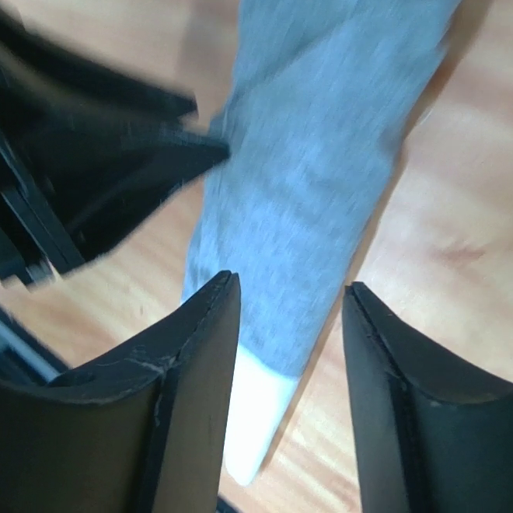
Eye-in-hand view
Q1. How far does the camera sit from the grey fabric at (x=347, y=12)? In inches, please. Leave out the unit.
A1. 8.1

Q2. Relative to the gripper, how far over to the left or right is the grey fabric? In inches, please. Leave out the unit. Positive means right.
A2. +0.9

